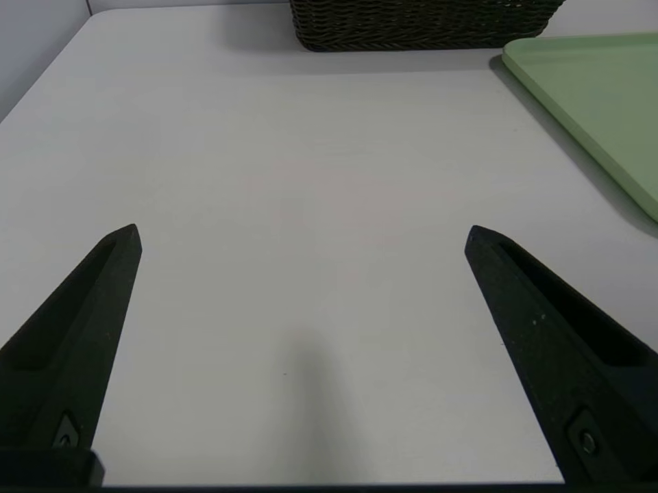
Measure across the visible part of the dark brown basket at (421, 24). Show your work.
True size ≈ 23.8 cm
Edge pixels: (293, 26), (546, 26)
Size in the image = 546 - 293 = 253 px
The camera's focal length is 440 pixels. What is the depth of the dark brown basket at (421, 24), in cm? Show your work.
Distance = focal length × true size / size in the image = 440 × 23.8 / 253 = 41.4 cm
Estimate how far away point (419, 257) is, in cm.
23.8
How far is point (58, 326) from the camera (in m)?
0.082
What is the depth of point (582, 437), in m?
0.078
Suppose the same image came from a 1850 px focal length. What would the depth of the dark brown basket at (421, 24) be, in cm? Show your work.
Distance = focal length × true size / size in the image = 1850 × 23.8 / 253 = 174.0 cm
